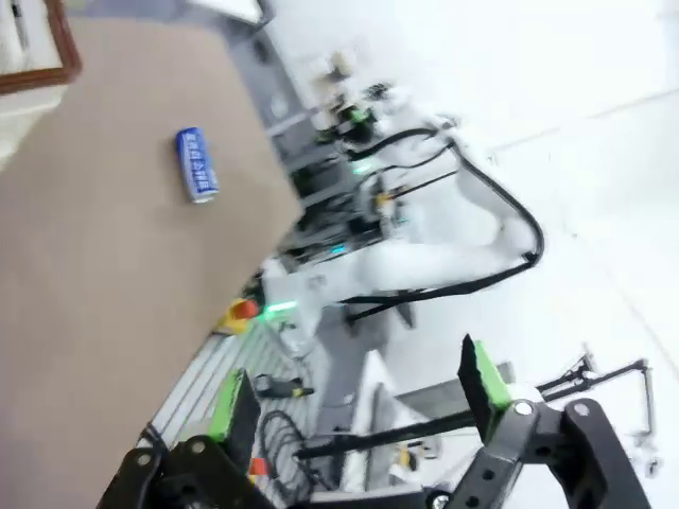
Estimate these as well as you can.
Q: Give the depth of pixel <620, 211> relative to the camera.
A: 387.1 cm
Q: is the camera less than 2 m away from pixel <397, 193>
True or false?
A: false
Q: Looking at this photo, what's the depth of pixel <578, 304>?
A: 315.6 cm
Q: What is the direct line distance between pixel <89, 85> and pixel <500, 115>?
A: 421.8 cm
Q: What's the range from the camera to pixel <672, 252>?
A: 281.2 cm
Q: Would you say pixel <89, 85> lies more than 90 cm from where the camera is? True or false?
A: false
